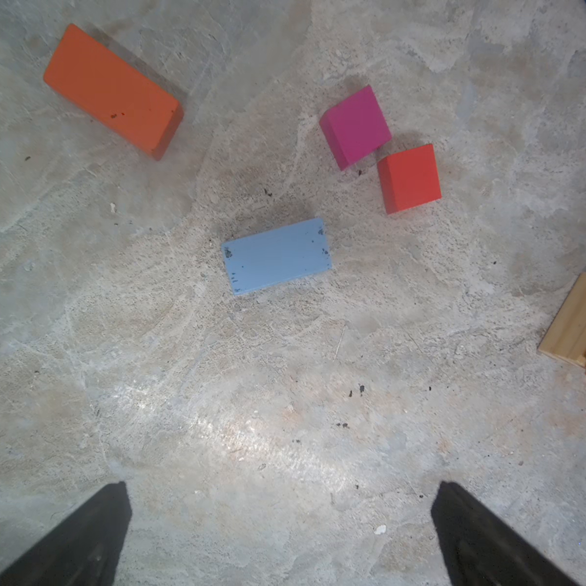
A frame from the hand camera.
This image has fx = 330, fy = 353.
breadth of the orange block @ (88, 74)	3.0 cm.
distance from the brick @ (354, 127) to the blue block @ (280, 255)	7.9 cm.
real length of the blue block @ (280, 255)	6.0 cm.
